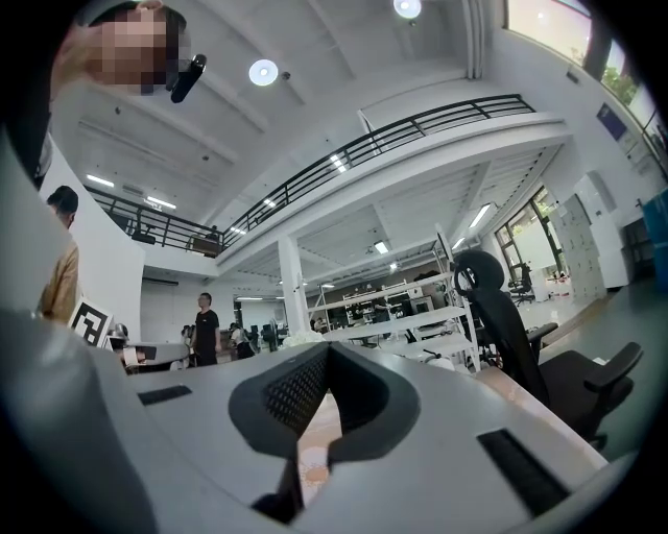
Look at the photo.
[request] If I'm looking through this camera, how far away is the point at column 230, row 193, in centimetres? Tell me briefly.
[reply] The point at column 230, row 193 appears at a camera distance of 439.1 cm.
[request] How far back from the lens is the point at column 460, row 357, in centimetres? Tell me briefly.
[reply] Measured from the camera, the point at column 460, row 357 is 159.0 cm away.
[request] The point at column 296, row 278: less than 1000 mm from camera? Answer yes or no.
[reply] no
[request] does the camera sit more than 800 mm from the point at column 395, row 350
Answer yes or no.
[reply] yes
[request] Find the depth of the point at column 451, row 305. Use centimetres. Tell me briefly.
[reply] From the lens, the point at column 451, row 305 is about 176.6 cm away.
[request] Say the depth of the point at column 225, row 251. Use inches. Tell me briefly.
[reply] Along the camera's viewing axis, the point at column 225, row 251 is 129.1 in out.
